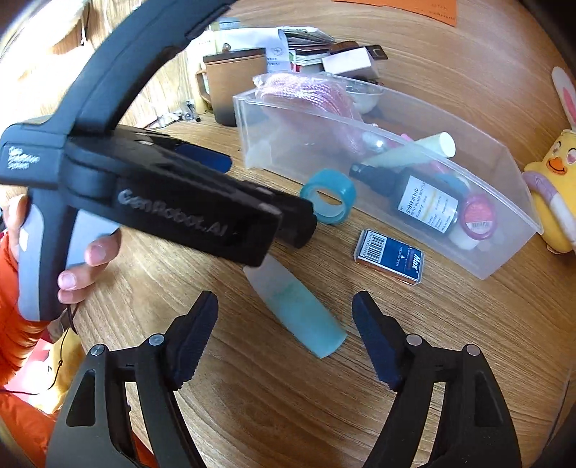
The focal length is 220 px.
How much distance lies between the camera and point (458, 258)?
0.13m

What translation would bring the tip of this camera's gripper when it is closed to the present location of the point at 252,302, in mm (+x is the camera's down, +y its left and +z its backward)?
(2, 20, -1)

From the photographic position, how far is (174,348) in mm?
66

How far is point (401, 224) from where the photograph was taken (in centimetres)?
15.5

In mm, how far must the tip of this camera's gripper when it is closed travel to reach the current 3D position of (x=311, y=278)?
23

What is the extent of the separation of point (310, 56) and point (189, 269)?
318mm

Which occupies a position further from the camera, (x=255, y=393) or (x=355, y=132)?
(x=355, y=132)

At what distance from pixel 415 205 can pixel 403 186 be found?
0.055ft

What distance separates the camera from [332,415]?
8.7 centimetres

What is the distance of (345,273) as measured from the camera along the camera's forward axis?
0.461 ft

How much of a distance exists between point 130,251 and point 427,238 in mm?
240

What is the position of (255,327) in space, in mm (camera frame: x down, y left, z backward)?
(51, 16, -120)

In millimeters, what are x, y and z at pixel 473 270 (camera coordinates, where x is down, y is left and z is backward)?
(25, -152, -128)

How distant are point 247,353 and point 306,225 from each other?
8.0cm

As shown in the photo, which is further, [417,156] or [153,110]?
[153,110]

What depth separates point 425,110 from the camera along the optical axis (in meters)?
0.19

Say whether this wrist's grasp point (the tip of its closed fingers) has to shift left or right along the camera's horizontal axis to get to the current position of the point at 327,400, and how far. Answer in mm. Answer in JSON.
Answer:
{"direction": "right", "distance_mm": 22}

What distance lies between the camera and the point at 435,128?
0.633 feet

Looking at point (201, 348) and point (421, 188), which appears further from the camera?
point (421, 188)

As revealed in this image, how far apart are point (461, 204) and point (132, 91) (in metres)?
0.18

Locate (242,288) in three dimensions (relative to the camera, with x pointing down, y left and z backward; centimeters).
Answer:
(3.1, 2.6, -13.6)

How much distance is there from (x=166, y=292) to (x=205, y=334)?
6.4 centimetres

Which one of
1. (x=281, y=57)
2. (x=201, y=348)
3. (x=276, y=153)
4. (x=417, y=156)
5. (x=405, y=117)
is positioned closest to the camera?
(x=201, y=348)

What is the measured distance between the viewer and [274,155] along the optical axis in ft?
0.61

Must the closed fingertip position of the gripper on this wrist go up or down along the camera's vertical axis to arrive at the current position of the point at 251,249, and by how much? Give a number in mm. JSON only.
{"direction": "up", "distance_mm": 33}

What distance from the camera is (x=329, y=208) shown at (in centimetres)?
16.0

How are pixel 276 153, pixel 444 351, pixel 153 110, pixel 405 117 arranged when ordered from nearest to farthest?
pixel 444 351
pixel 276 153
pixel 405 117
pixel 153 110
